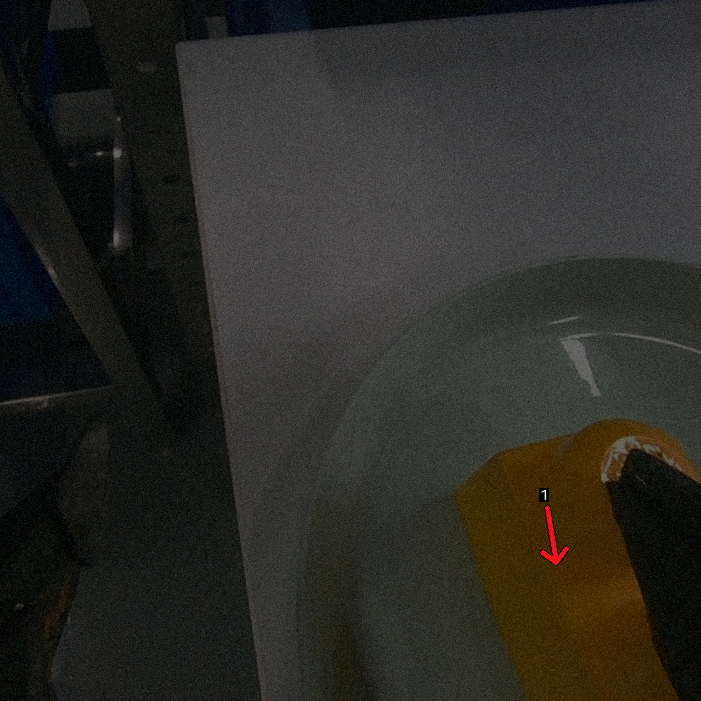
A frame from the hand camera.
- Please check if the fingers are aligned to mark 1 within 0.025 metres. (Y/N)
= N
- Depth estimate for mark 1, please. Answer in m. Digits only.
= 0.113
